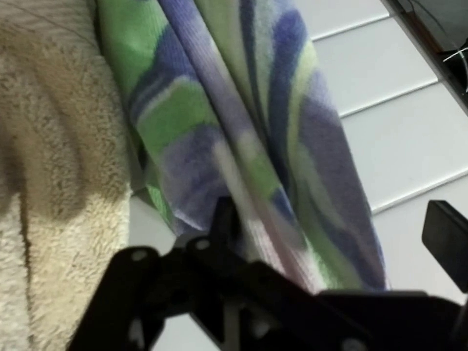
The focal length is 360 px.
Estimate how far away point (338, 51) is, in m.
0.296
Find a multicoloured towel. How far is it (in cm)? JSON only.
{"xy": [234, 117], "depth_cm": 14.9}
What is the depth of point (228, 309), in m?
0.095
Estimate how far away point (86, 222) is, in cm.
15.4
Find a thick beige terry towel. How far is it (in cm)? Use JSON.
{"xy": [41, 178], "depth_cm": 14.6}
